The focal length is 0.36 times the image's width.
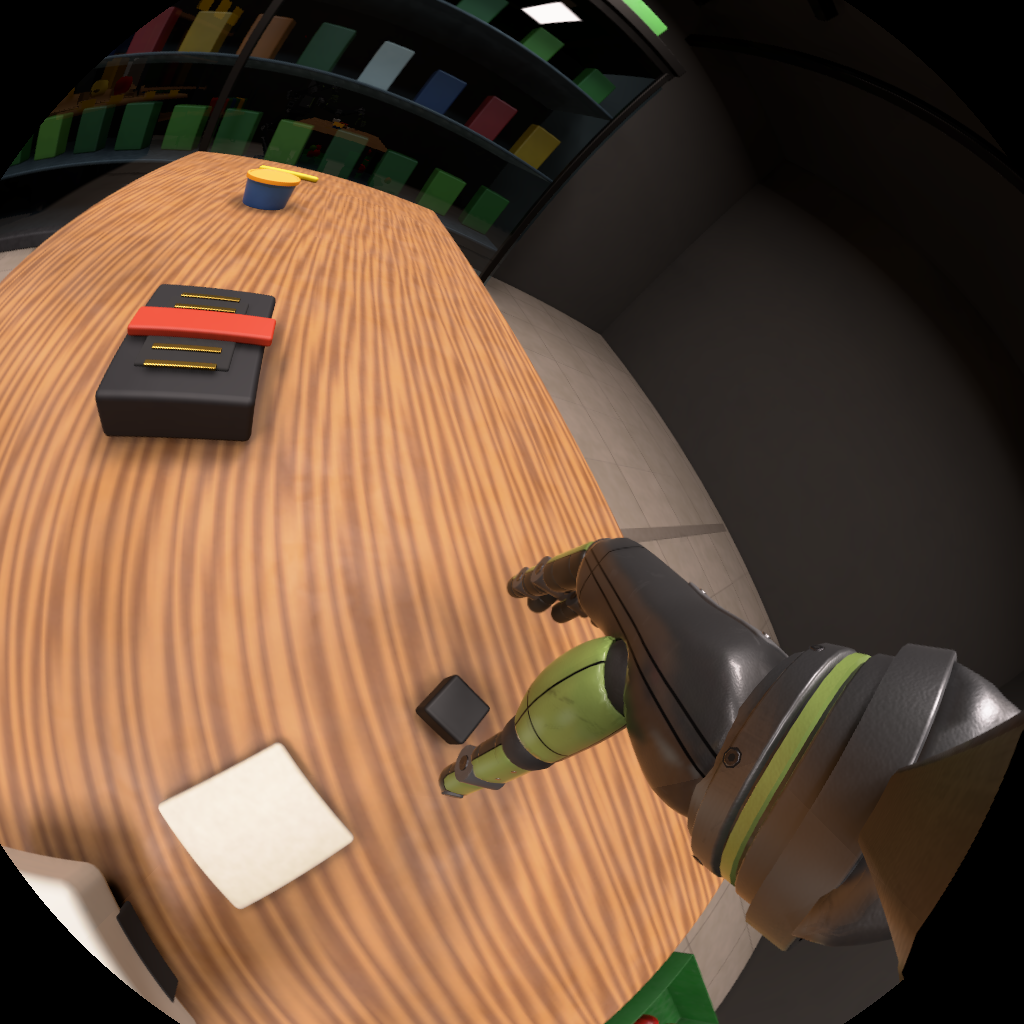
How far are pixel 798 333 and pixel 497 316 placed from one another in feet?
14.292

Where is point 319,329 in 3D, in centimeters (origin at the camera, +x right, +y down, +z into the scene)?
(-21.6, -20.5, 33.8)

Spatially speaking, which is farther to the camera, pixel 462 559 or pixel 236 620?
pixel 462 559

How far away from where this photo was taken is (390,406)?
34.3 cm

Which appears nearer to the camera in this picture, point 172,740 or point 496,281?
point 172,740

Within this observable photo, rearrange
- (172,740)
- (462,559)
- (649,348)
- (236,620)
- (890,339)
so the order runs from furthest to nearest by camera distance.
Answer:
(649,348), (890,339), (462,559), (236,620), (172,740)

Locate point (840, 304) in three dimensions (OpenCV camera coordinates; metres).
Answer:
(3.702, -2.338, 2.474)

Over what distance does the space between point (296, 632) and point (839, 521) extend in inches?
172.37

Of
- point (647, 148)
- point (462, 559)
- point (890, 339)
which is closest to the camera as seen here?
point (462, 559)

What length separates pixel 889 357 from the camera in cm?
214.2

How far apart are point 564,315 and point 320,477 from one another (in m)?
5.074

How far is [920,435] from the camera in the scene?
1976 mm

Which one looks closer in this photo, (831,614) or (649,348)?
(831,614)

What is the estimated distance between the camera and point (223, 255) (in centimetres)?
29.7

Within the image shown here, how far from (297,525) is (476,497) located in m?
0.169

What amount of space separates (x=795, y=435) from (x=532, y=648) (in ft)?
14.100

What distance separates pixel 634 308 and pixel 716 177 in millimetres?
2411

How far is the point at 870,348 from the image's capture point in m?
2.304

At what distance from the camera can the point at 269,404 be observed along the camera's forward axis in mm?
256

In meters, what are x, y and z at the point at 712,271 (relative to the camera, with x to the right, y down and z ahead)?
(2.672, -3.205, 3.656)

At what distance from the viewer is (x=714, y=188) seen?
2.945 metres

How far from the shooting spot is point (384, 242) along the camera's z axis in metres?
0.575

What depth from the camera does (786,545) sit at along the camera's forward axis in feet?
10.589
